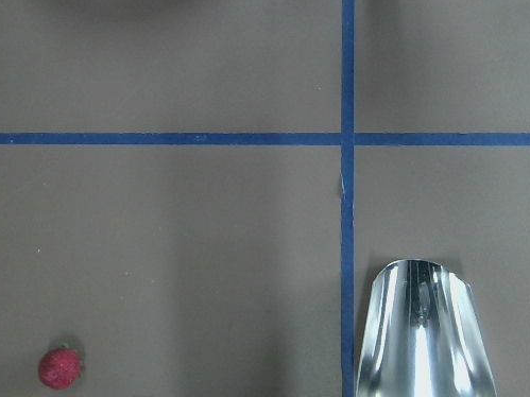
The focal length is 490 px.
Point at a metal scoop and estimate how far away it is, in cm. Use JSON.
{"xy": [424, 346], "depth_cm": 35.7}
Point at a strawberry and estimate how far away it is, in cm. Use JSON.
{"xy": [61, 364], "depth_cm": 38.3}
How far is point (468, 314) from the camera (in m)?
0.362
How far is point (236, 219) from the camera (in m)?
0.400
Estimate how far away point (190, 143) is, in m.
0.409
